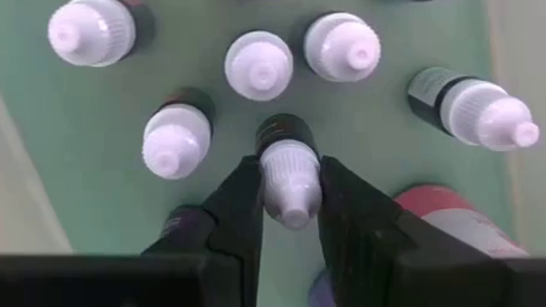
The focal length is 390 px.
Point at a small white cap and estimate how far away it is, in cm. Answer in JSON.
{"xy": [91, 30], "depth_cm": 9.2}
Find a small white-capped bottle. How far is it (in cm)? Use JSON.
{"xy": [464, 104], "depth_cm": 10.5}
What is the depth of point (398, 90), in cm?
13.5
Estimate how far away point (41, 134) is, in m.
0.138
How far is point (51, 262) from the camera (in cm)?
3.6
